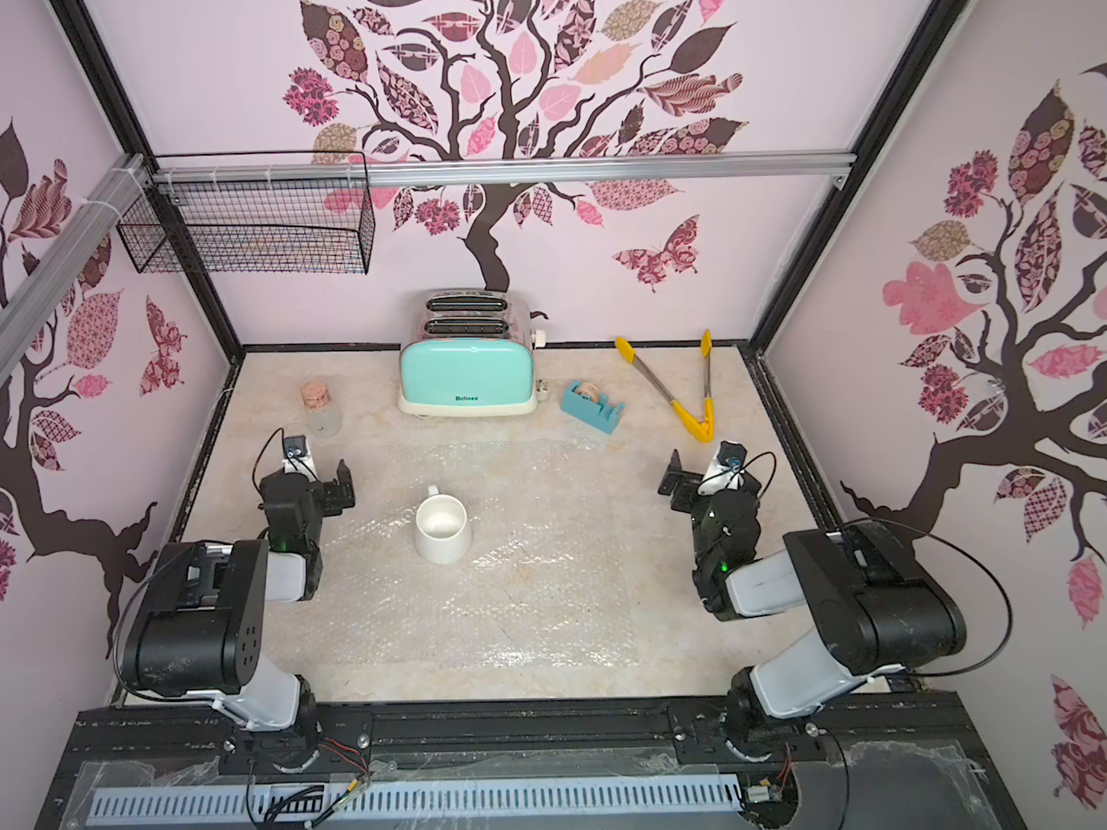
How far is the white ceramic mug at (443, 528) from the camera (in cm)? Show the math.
Endpoints: (443, 491), (443, 564)
Physical span ≈ 12.3 cm
Span in pixels = 564 − 491 = 73 px
Focal length ≈ 550 px
Distance = focal length × physical span ÷ span in pixels = 550 × 12.3 ÷ 73 = 92.7 cm
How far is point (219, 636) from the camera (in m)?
0.46
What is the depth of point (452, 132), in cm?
91.6
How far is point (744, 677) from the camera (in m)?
0.68
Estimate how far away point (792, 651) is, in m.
0.59
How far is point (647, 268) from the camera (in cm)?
115.3
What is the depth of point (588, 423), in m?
1.09
